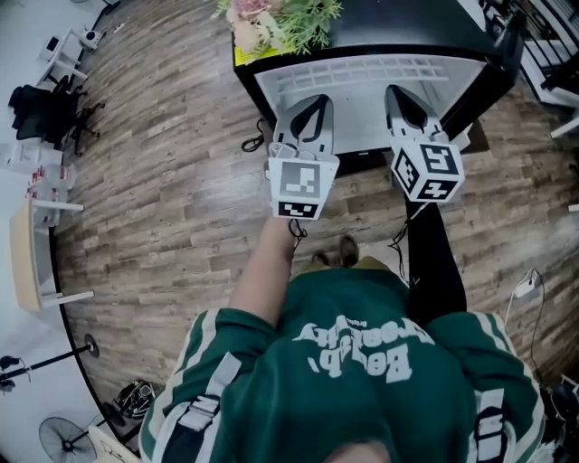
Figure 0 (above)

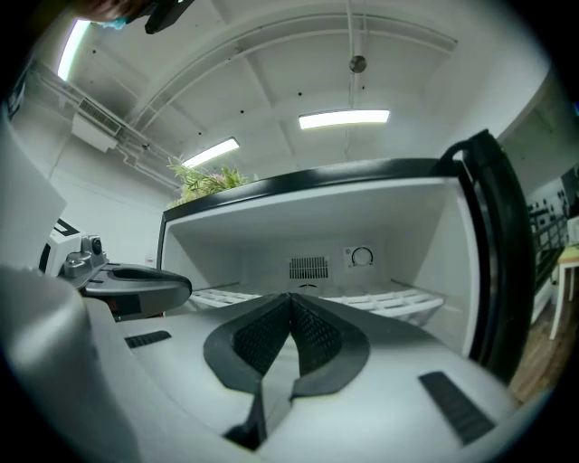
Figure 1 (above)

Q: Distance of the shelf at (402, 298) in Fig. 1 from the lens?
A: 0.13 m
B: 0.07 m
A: A: 0.13 m
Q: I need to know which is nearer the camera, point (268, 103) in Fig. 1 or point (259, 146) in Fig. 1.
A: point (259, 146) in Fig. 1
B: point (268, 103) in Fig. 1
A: B: point (268, 103) in Fig. 1
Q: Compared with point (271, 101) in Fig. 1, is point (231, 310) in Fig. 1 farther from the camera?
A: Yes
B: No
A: B: No
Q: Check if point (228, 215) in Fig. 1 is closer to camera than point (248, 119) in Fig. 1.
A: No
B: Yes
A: B: Yes
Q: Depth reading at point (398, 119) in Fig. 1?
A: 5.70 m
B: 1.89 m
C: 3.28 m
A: B: 1.89 m
